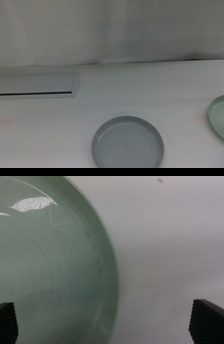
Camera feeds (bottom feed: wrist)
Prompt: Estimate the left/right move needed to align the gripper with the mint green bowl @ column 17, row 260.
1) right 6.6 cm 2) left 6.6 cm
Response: 2

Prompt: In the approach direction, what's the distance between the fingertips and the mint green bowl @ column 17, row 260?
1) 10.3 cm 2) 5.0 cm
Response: 2

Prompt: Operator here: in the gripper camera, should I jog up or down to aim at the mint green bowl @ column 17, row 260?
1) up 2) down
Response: 1

